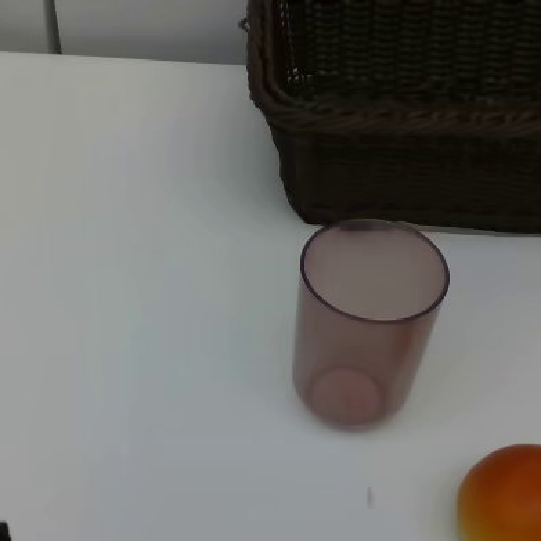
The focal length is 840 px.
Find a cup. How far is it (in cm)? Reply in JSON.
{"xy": [370, 323], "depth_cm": 37.8}
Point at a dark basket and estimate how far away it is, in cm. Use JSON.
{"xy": [473, 125], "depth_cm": 46.3}
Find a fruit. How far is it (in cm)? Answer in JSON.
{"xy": [529, 514], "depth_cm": 38.2}
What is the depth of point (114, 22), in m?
0.693
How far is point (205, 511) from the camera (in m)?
0.423
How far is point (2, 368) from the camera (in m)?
0.475
